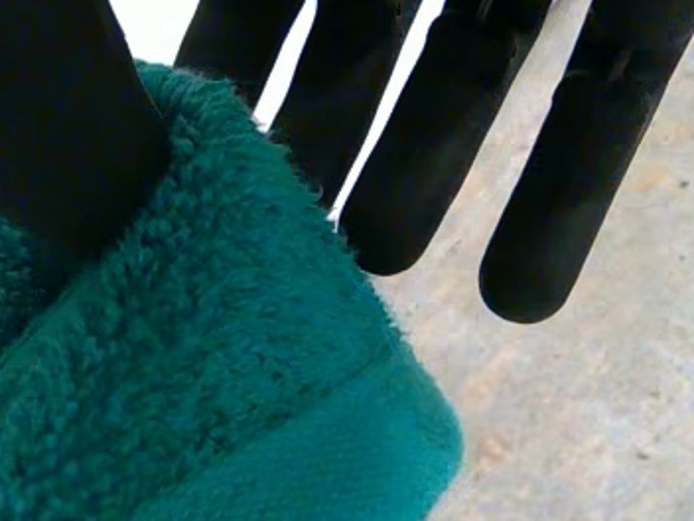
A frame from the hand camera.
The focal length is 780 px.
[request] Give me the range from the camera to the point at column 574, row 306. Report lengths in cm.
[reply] It's 82.7 cm away.
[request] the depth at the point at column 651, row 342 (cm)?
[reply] It's roughly 76.8 cm from the lens.
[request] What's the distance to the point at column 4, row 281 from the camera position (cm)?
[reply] 8.2 cm from the camera.
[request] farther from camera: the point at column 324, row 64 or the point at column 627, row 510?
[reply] I'd go with the point at column 627, row 510.
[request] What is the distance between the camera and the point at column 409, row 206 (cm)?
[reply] I'd estimate 12.9 cm.
